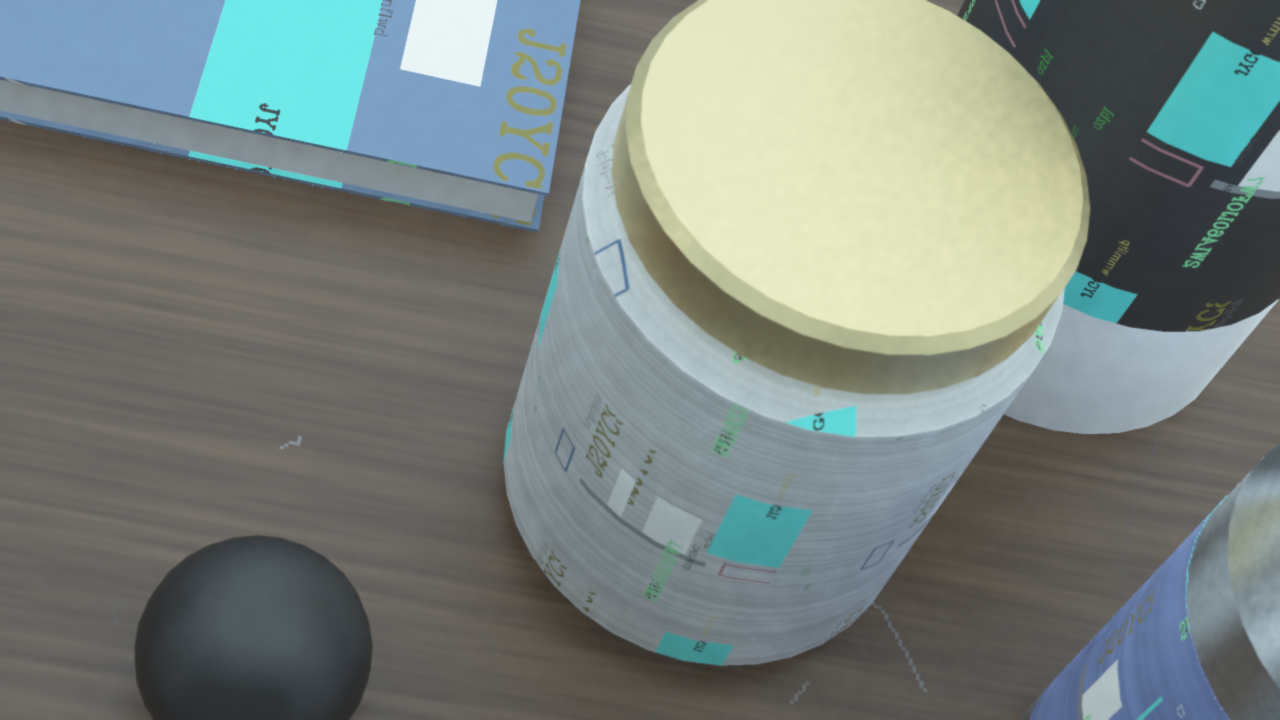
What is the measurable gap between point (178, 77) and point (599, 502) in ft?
0.456

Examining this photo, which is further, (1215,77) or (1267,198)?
(1267,198)

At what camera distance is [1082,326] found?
0.387 m

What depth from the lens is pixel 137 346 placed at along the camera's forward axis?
38.1 cm

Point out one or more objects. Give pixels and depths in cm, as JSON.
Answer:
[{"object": "jar", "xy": [786, 317], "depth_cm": 28.0}]

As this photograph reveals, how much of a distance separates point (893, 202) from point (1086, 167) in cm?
7.7

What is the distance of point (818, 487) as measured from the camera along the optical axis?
0.307 m

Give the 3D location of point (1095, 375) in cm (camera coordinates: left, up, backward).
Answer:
(-9.4, -0.3, -39.9)

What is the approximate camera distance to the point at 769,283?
281 mm

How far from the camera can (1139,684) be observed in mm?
310

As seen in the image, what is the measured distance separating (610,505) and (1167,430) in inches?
5.95

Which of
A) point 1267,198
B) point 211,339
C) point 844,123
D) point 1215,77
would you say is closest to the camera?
point 844,123

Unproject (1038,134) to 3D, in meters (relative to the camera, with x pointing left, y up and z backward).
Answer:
(-0.064, 0.036, -0.309)

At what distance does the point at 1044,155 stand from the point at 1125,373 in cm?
10.4

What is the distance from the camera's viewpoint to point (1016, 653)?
0.385 meters

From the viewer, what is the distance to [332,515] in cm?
37.0

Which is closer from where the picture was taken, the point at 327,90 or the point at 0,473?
the point at 0,473

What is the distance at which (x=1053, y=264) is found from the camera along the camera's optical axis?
0.968ft
